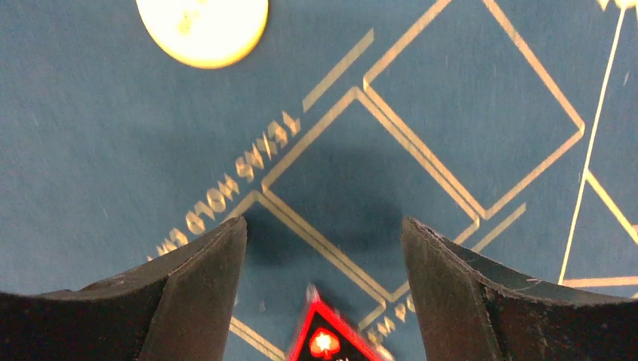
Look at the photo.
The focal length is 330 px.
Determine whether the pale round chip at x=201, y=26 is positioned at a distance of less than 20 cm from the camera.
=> yes
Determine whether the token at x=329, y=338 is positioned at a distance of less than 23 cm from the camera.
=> yes
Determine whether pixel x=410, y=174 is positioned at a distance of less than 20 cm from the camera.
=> yes
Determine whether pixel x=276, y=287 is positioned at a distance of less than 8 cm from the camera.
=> no
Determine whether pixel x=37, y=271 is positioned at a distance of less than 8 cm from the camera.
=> no
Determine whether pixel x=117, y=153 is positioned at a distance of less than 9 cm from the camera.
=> no
